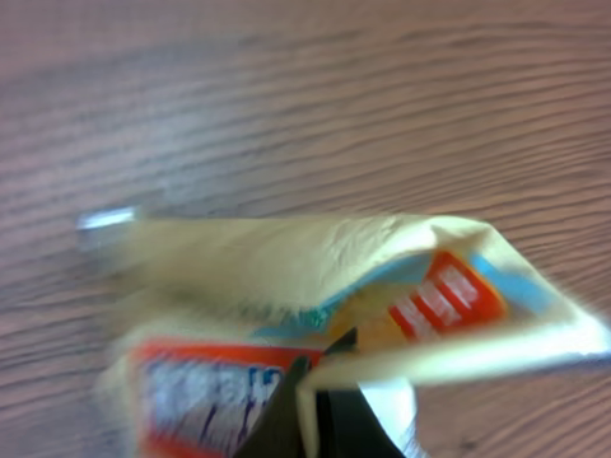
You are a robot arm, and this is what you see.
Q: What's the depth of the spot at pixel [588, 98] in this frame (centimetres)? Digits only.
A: 31.8
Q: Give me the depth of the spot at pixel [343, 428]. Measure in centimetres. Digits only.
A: 6.2
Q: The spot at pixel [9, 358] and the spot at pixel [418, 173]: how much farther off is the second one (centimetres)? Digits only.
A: 7.1
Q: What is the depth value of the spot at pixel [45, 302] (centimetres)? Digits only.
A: 20.2
